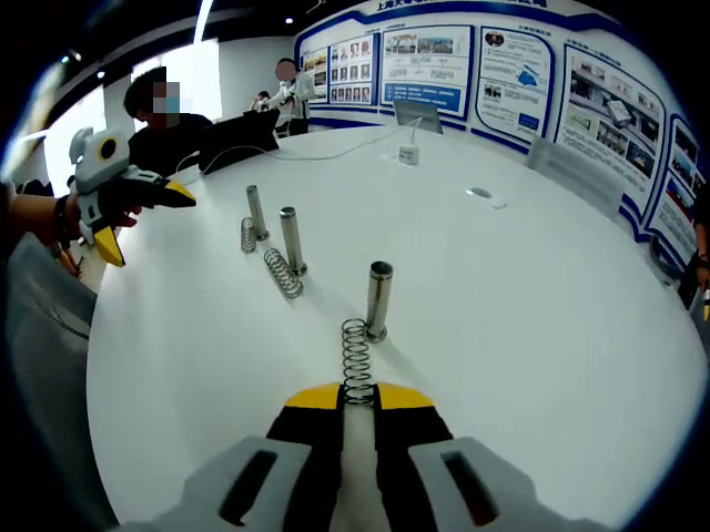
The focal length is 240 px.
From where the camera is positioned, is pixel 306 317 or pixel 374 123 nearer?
pixel 306 317

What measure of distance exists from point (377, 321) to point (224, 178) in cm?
45.1

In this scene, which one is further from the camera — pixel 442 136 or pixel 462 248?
pixel 442 136

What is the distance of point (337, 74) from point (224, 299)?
12.514 ft

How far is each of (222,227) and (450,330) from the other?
0.896ft

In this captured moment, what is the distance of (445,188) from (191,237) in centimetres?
38.3

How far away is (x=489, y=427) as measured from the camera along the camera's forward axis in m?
0.10

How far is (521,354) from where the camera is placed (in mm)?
135

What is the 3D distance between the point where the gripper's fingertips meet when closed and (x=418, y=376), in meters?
0.03

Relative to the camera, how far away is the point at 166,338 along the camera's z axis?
0.14 metres

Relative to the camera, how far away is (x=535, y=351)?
0.14 meters

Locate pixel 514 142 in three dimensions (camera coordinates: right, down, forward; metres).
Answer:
(1.303, -1.106, 1.414)

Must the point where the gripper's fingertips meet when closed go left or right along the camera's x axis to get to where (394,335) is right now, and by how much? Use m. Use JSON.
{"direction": "right", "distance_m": 0.020}

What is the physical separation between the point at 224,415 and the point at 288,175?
15.01 inches

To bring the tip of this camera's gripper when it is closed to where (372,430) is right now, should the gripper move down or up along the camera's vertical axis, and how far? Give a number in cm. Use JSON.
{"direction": "down", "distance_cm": 2.2}

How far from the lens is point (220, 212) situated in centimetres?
28.4

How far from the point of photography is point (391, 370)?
5.20 inches

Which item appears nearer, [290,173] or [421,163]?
[290,173]

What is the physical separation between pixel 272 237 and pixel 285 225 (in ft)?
0.27

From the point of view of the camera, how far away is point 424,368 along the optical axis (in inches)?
5.25

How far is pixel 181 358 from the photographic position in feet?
0.41

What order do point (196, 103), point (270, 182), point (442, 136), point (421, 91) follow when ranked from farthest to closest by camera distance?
point (196, 103), point (421, 91), point (442, 136), point (270, 182)

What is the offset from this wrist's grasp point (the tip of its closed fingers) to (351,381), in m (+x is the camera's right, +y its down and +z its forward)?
(-0.009, 0.001, 0.001)

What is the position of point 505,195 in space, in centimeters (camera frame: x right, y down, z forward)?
(27.6, -14.8, 36.1)

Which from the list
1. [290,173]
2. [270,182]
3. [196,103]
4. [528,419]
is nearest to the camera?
[528,419]

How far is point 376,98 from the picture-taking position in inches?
90.85

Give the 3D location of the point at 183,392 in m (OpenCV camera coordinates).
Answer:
(-0.116, 0.079, 0.107)
